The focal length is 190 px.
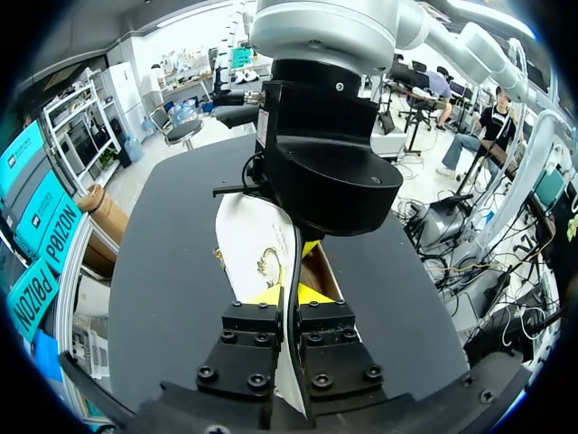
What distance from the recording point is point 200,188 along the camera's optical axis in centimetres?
47.5

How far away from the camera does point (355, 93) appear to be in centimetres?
9.6

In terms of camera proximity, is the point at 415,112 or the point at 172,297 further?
the point at 415,112

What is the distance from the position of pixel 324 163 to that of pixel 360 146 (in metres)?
0.045

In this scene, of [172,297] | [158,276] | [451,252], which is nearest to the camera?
[172,297]

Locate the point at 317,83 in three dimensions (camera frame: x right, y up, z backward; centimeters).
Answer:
(1.6, 7.3, -8.8)

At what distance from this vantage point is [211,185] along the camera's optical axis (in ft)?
1.567

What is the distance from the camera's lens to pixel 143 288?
0.957 feet

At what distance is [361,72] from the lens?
0.087 metres

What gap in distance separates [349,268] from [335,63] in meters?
0.296

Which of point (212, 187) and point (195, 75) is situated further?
point (195, 75)

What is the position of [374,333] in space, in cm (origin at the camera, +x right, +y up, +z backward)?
(13.0, -18.0, -22.8)

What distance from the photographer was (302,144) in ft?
0.322

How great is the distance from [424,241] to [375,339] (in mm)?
997

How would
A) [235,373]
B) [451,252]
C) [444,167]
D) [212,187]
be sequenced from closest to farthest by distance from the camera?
[235,373] < [212,187] < [451,252] < [444,167]

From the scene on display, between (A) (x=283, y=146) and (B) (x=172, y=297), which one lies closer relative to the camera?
(A) (x=283, y=146)

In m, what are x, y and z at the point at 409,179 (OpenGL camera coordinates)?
(1.178, 0.340, -1.578)

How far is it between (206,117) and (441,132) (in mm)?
4453

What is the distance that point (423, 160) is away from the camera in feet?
5.860

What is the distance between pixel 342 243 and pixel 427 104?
7.778 ft

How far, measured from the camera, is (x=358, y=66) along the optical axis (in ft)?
0.264

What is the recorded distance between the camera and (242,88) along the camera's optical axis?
1305 mm
